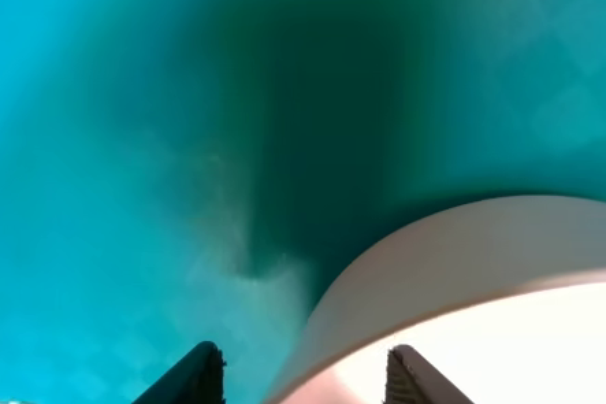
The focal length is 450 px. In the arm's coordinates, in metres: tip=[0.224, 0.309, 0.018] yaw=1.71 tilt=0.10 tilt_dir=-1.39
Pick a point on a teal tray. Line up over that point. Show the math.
Teal tray: pixel (74, 123)
Where the gripper would land: (311, 302)
Gap right in the image ≈ -0.056 m
Gap up in the image ≈ 0.044 m
Image right, in the arm's axes = (cos(yaw), sin(yaw)) = (cos(1.71), sin(1.71)) = (-0.139, 0.990)
Image up, in the arm's axes = (-sin(yaw), cos(yaw)) = (-0.990, -0.139)
Move = gap right · image right + gap up · image up = -0.056 · (-0.139, 0.990) + 0.044 · (-0.990, -0.139) = (-0.036, -0.062) m
New position = tip + move = (0.224, 0.309) + (-0.036, -0.062) = (0.188, 0.247) m
Distance to move = √((-0.036)² + (-0.062)²) = 0.072 m
Lined up before moving (within 0.02 m)? 0.072 ≥ 0.02, so no
